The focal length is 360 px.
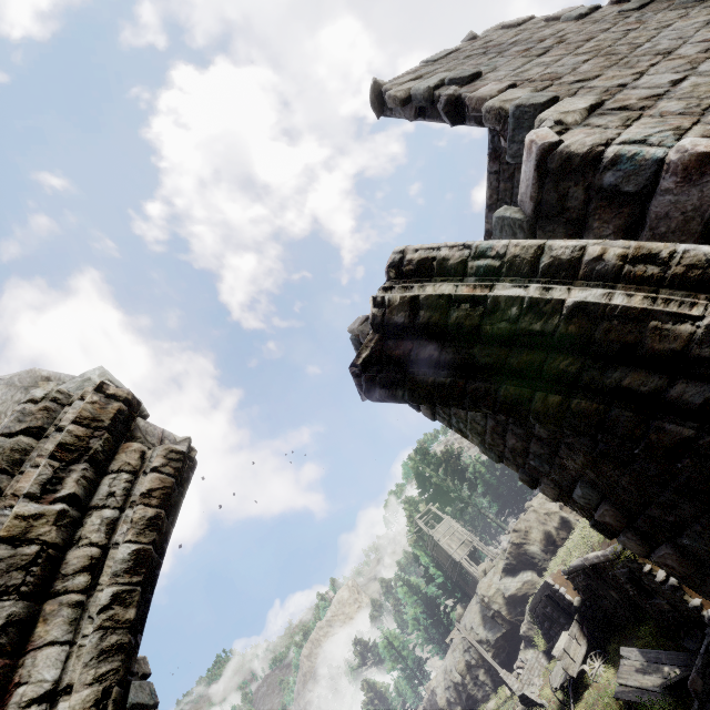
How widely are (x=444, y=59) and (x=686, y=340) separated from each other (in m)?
7.29

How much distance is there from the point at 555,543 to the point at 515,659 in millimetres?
9436

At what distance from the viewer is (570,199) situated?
3.14 m

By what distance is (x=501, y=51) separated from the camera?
5.80 metres

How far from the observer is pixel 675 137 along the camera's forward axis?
265 centimetres

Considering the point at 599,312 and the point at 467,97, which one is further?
the point at 467,97

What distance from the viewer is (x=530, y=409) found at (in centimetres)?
180

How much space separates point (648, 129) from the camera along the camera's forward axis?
2824 millimetres

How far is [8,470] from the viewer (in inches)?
66.9

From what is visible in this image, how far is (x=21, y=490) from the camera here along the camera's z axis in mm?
1638

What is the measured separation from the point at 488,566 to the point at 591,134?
34327mm

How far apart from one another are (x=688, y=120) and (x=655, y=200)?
2.46 feet

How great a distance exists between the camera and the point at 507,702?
22719 mm

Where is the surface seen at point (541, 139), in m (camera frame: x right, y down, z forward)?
(1.62, -1.87, 3.07)

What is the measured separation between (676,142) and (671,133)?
6.9 inches

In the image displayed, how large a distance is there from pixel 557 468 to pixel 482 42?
7.86 metres

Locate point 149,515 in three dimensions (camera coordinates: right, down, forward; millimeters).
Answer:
(-1086, 846, 1873)

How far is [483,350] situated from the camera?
6.17ft

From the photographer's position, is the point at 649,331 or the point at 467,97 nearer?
the point at 649,331

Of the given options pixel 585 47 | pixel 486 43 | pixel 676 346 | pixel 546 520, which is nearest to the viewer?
pixel 676 346

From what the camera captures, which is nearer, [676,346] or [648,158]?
[676,346]

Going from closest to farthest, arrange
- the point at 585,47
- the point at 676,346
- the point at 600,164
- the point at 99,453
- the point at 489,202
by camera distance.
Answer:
the point at 676,346
the point at 99,453
the point at 600,164
the point at 585,47
the point at 489,202

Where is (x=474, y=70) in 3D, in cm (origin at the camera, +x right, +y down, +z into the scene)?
(169, -403, 503)
